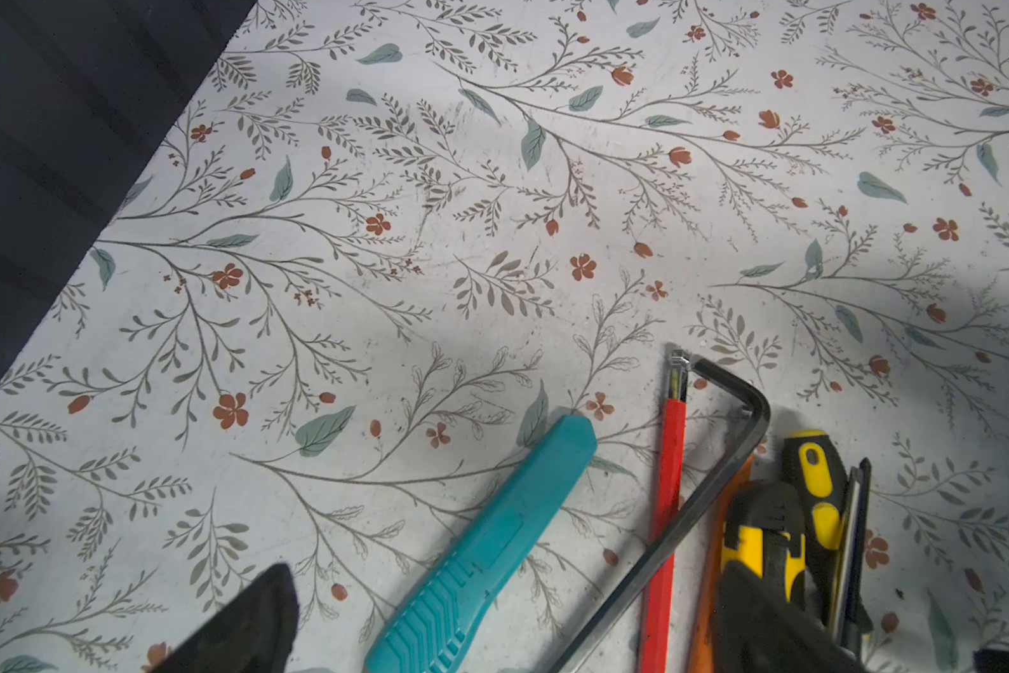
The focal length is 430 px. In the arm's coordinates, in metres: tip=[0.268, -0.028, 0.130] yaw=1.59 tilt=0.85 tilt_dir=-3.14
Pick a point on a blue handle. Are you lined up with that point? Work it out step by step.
Blue handle: pixel (417, 654)
Where the gripper would land if lowered vertically: (498, 559)
Error right in the picture ≈ -0.035 m
Error up in the picture ≈ -0.034 m
Picture right, in the arm's axes = (cos(yaw), sin(yaw)) = (cos(1.59), sin(1.59)) = (-0.019, 1.000)
Picture up, in the arm's axes = (-sin(yaw), cos(yaw)) = (-1.000, -0.019)
Move = error right · picture right + error up · picture up = -0.035 · (-0.019, 1.000) + (-0.034) · (-1.000, -0.019) = (0.035, -0.034) m
Target = tip + move = (0.268, -0.028) + (0.035, -0.034) = (0.303, -0.062) m
Length of the move = √(0.035² + (-0.034)²) = 0.049 m
Lined up (within 0.02 m)? 0.049 ≥ 0.02, so no
